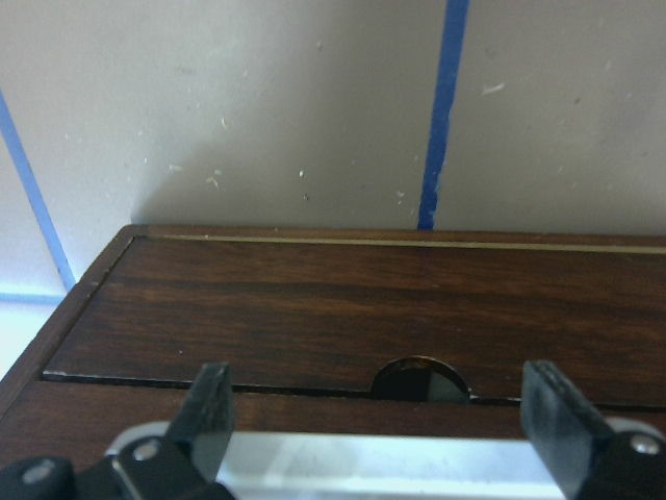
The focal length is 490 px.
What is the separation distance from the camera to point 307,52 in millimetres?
237

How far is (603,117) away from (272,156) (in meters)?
0.17

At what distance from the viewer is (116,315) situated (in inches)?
9.30

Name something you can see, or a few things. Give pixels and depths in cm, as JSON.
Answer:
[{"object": "white bar handle", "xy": [385, 459], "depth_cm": 16.5}]

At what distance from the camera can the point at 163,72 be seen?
249 millimetres

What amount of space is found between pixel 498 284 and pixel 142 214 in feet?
0.70

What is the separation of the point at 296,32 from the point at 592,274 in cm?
19.4

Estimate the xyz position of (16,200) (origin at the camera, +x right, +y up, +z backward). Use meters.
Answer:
(-0.203, 0.030, -0.303)

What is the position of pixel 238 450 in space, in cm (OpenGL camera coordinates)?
(-3.5, -6.9, -16.7)

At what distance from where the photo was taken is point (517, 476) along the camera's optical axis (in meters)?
0.16

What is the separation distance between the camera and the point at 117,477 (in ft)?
0.30

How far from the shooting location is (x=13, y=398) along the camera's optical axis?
198 millimetres

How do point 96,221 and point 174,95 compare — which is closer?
point 174,95

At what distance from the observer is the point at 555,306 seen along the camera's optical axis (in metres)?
0.24

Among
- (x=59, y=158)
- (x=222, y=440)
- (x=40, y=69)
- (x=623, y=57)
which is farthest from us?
(x=59, y=158)

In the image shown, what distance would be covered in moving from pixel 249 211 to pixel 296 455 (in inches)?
6.46

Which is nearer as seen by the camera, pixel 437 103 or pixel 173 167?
pixel 437 103

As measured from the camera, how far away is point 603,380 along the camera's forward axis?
199mm
